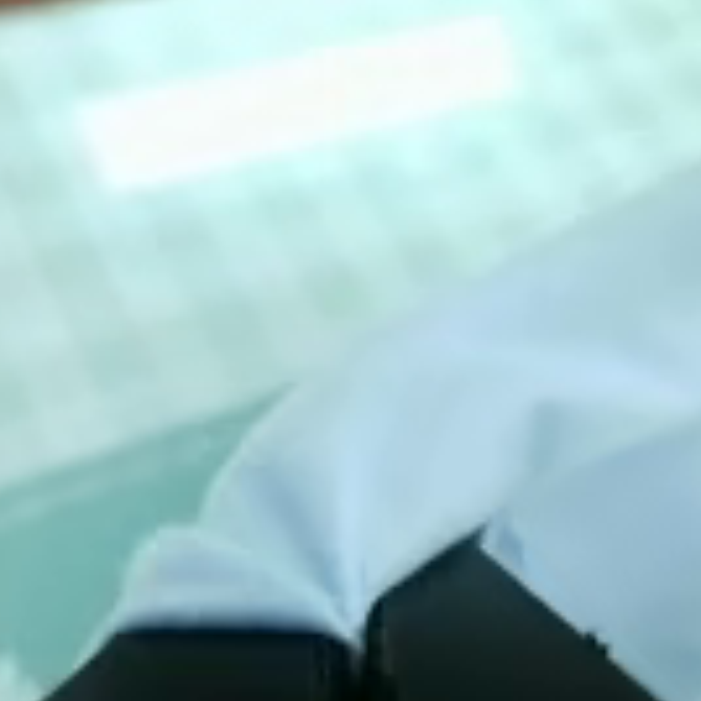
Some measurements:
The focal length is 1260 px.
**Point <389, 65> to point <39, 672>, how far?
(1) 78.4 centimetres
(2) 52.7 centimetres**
(2)

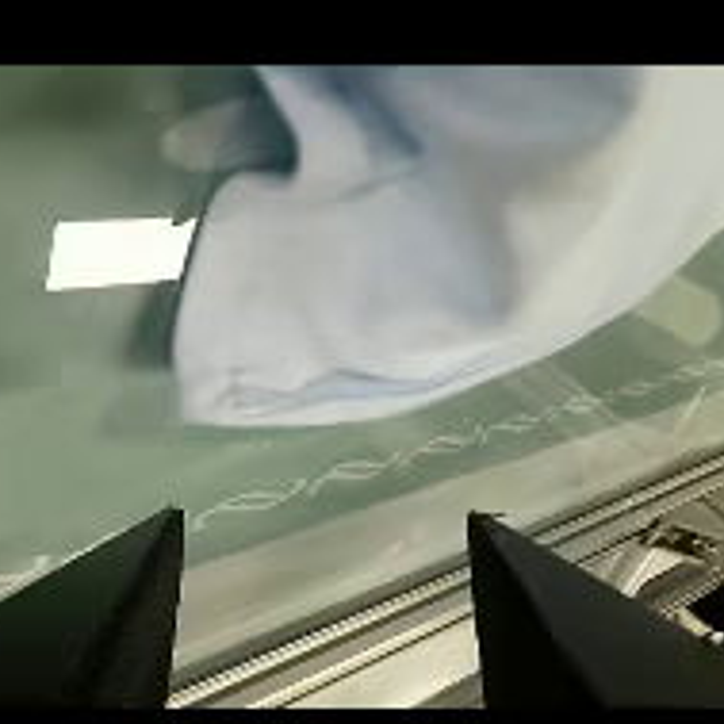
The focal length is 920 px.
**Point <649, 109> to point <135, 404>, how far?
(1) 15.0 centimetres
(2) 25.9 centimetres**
(1)

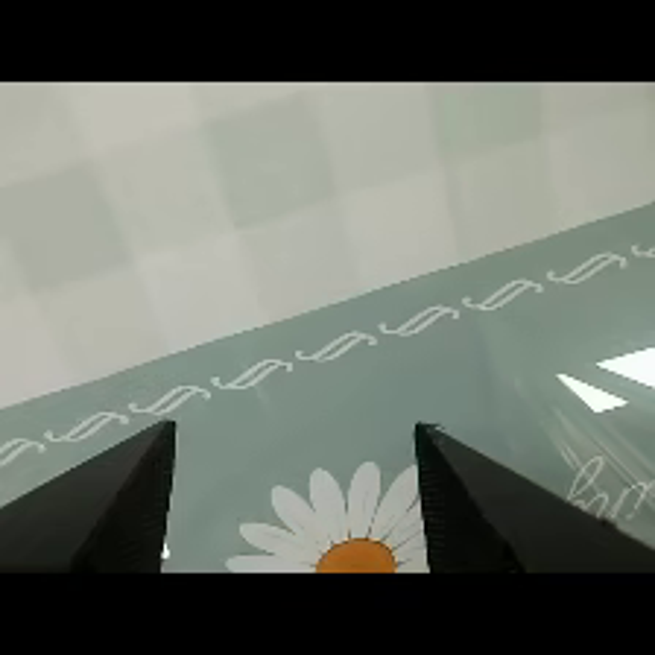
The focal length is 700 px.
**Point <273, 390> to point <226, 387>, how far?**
1.9 centimetres

